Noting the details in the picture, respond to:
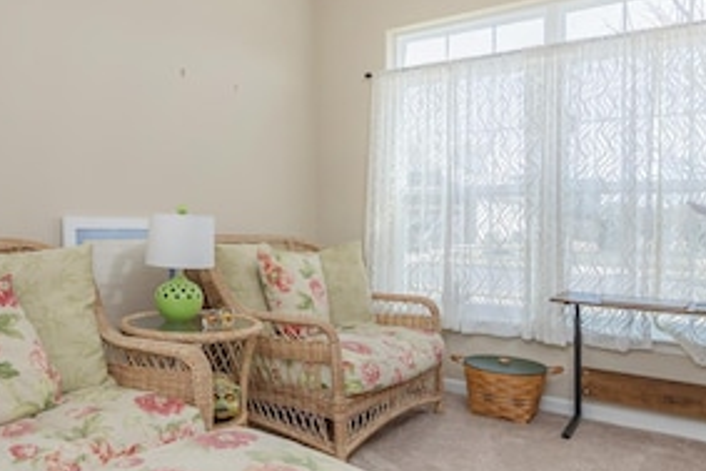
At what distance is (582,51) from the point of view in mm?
3399

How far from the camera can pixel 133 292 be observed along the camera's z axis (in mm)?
2681

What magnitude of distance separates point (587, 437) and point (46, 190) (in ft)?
8.80

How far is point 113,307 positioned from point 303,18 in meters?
2.37

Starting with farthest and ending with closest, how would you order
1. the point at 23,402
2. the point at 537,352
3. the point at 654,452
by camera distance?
1. the point at 537,352
2. the point at 654,452
3. the point at 23,402

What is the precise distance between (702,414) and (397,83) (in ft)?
7.62

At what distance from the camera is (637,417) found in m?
3.27

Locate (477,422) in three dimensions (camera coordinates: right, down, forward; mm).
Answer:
(590, 963, 3165)

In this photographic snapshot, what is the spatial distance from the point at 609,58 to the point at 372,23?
4.48ft

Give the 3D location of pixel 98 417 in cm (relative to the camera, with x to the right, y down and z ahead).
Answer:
(-68, 49, 149)

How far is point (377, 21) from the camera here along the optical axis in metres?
3.99

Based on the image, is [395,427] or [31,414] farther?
[395,427]

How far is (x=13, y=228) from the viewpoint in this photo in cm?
217

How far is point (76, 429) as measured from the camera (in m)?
1.41

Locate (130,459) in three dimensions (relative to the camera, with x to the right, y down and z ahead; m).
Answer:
(-0.52, 0.52, 1.30)

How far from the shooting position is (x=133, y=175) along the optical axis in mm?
2735

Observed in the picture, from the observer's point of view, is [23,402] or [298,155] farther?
[298,155]

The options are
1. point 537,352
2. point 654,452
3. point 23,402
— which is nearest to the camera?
point 23,402

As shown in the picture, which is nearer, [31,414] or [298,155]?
[31,414]

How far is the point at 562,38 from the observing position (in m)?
3.57

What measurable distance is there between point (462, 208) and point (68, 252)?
90.7 inches

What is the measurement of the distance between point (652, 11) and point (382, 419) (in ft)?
7.73

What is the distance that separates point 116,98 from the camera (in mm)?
2655
